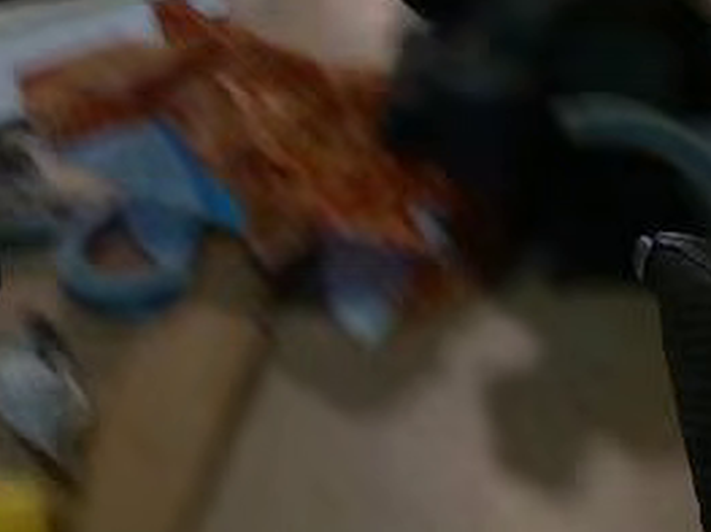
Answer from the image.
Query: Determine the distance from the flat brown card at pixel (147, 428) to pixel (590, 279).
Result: approximately 5in
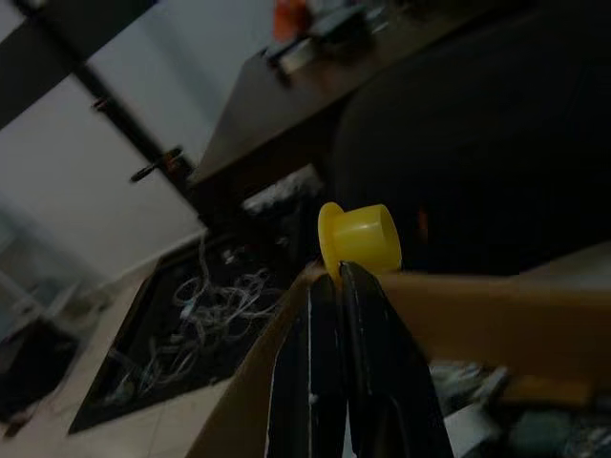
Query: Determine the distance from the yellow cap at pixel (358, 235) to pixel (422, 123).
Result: approximately 14in
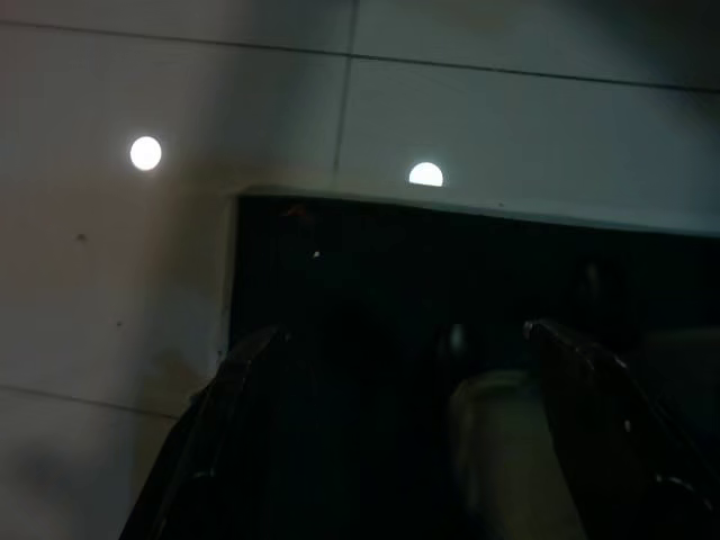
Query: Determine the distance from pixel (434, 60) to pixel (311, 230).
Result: approximately 12in
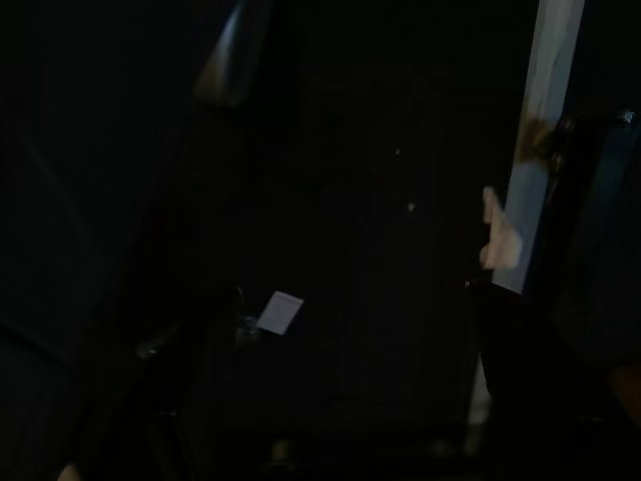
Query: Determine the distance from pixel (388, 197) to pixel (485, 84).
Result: approximately 7in
